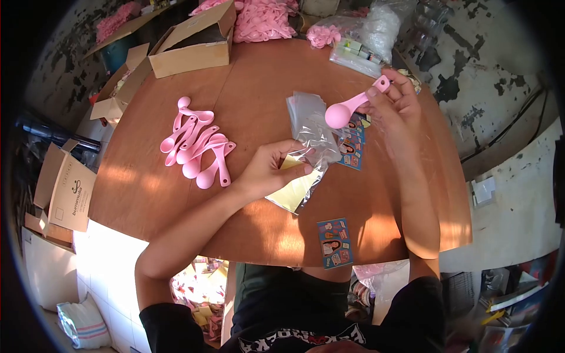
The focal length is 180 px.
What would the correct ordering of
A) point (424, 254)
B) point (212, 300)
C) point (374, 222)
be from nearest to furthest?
1. point (424, 254)
2. point (374, 222)
3. point (212, 300)

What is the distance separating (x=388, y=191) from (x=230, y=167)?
13.86 inches

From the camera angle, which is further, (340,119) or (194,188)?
(194,188)

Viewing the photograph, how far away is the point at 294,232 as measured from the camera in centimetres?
31.8

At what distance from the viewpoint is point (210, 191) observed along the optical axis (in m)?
0.310

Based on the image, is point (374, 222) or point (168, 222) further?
point (374, 222)

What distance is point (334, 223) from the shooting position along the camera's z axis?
0.335 meters

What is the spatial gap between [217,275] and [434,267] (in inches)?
34.84

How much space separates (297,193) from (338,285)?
1.031 feet

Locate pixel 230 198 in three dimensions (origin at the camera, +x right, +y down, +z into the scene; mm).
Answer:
(-91, 26, 263)

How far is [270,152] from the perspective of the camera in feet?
0.866

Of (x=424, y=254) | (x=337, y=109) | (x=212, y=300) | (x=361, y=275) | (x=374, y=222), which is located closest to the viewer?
(x=337, y=109)

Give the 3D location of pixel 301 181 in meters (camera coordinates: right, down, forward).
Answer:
(0.018, 0.000, 0.304)

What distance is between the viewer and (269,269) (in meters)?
0.473

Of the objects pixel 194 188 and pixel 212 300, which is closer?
pixel 194 188

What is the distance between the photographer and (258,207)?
32.4cm

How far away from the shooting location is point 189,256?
0.800 feet

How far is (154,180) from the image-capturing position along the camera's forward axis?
30.3cm

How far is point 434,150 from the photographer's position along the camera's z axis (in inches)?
19.42

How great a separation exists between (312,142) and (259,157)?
0.082m

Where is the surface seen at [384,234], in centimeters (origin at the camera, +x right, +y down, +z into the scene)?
(20.1, 11.4, 34.1)

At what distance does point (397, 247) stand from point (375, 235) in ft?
0.236

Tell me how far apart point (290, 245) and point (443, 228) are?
467mm
